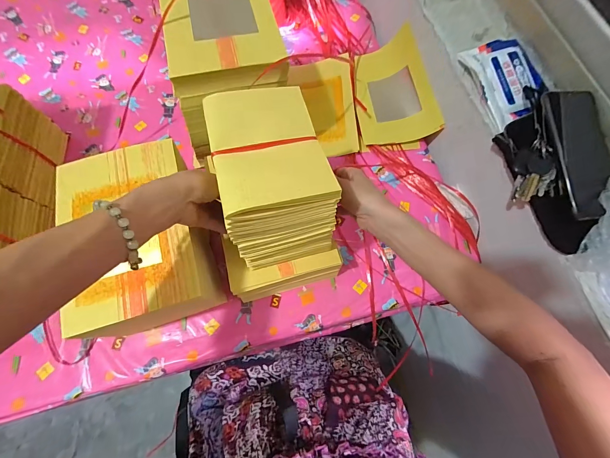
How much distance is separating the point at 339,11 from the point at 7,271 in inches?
31.31

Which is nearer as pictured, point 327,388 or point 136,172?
point 136,172

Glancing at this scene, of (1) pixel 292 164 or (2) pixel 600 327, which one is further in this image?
(2) pixel 600 327

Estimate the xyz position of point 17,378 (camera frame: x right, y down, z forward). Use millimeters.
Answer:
(-425, 221, 421)

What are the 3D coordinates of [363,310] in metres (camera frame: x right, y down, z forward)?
(0.096, 0.134, 0.471)

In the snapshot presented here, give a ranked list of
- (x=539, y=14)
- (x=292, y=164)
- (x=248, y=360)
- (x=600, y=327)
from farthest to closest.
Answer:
(x=248, y=360) → (x=539, y=14) → (x=600, y=327) → (x=292, y=164)

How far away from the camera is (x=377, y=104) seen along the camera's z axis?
59.0 centimetres

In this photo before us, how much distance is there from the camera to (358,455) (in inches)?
11.15

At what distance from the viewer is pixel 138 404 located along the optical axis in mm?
1060

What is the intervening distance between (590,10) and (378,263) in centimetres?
43.5

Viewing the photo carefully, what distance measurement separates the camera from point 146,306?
333 mm

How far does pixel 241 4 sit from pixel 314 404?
61.7cm

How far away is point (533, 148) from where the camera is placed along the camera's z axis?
1.255 feet

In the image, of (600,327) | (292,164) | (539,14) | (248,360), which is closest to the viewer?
(292,164)

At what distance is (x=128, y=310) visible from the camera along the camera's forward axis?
0.331m

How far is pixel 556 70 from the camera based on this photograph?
423 mm

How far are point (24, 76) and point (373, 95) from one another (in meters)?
0.733

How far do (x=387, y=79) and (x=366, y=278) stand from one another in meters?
0.415

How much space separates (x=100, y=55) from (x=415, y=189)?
0.728 meters

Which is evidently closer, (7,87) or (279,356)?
(7,87)

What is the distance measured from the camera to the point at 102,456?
0.999 metres

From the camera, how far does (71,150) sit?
548 mm

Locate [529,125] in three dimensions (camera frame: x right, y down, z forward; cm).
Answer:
(31.6, -14.6, 40.1)
